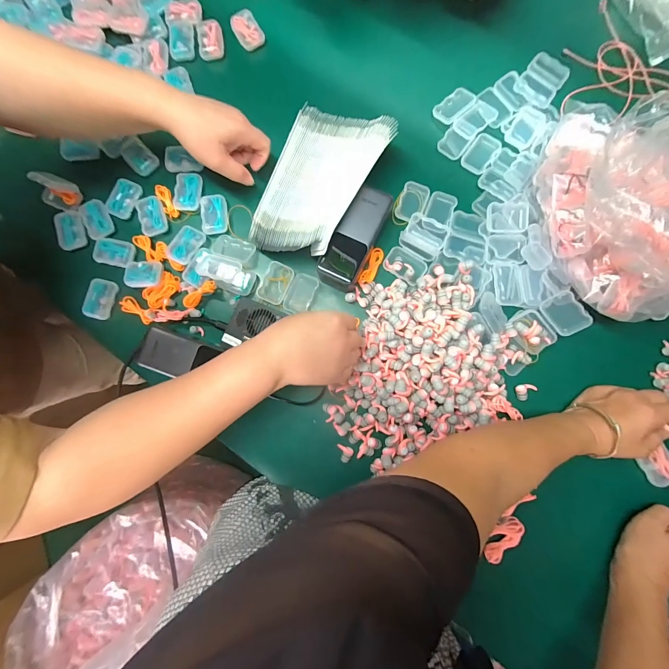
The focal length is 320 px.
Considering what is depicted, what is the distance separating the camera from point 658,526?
36.0cm

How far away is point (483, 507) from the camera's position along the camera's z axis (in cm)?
23.4

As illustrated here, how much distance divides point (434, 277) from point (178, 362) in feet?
1.150

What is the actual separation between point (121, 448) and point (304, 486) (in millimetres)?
234

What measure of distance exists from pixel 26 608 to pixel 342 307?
1038mm

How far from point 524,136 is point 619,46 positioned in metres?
0.202

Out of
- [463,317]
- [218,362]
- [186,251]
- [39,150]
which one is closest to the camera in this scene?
[218,362]

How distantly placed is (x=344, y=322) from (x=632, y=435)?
34.3 cm

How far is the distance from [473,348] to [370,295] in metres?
0.146

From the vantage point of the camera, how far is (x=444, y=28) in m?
0.501

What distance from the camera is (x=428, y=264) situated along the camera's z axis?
0.437 m

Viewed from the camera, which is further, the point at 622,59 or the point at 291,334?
the point at 622,59

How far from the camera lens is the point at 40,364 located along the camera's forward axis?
0.546 meters

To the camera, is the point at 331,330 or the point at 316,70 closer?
the point at 331,330

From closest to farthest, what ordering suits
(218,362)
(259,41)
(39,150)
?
1. (218,362)
2. (259,41)
3. (39,150)

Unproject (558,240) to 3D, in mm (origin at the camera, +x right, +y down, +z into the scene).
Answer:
(265, -112, 376)

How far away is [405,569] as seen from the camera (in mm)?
151

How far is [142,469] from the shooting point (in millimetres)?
272

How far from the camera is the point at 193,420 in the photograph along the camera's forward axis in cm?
28.2

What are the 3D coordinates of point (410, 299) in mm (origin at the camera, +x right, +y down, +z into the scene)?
(97, -45, 403)

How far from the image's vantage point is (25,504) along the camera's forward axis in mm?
237

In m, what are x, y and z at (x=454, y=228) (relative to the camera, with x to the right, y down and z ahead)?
(0.165, -0.146, 0.436)

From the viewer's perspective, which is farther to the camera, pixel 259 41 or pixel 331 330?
pixel 259 41
